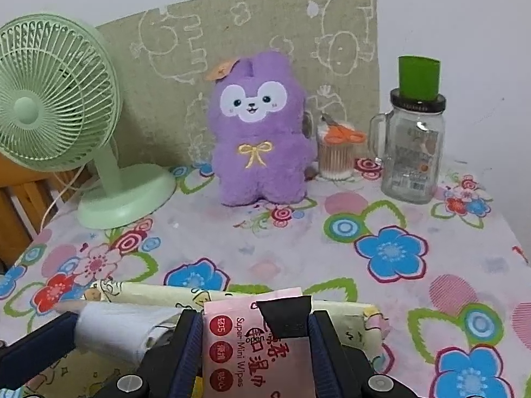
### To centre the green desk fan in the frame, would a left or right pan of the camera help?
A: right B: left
B

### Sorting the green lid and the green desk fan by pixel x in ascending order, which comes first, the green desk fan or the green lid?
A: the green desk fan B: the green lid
A

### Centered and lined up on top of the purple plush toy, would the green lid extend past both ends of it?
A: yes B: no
B

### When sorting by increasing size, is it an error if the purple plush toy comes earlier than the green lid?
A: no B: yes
B

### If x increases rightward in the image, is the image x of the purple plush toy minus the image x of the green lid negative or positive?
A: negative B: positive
A

